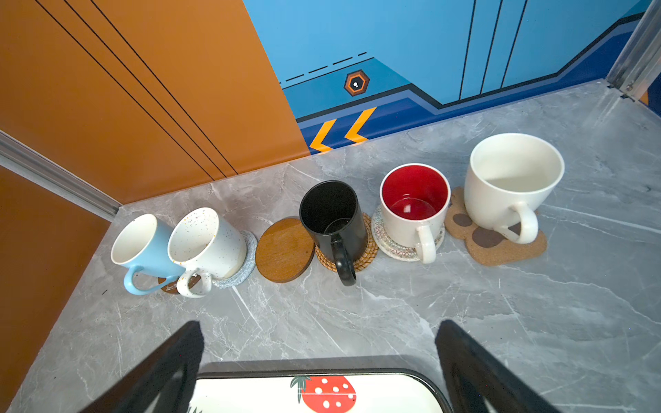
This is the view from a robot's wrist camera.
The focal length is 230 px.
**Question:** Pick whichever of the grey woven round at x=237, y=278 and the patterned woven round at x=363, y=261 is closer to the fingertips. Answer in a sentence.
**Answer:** Among the grey woven round at x=237, y=278 and the patterned woven round at x=363, y=261, the end effector's fingertips are closer to the patterned woven round.

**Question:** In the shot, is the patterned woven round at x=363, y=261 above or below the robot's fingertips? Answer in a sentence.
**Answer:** The patterned woven round at x=363, y=261 appears above the robot's fingertips in the shot.

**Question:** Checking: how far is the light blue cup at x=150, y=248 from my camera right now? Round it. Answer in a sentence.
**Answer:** The light blue cup at x=150, y=248 appears at a camera distance of 36 cm.

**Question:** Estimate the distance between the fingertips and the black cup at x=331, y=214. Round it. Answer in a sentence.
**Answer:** The distance separating the black cup at x=331, y=214 from the fingertips is 28 cm.

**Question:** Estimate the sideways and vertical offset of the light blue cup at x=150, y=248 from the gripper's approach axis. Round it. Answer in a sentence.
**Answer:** The gripper should go 26 cm to the left and 14 cm down.

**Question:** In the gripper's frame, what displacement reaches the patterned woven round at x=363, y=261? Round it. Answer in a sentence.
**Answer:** Move the gripper 7 cm to the right, 15 cm down and 21 cm forward.

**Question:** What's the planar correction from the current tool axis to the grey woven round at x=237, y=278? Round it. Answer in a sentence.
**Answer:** It's 14 cm to the left and 21 cm down in the gripper's frame.

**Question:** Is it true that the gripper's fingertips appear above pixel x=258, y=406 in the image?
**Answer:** Yes.

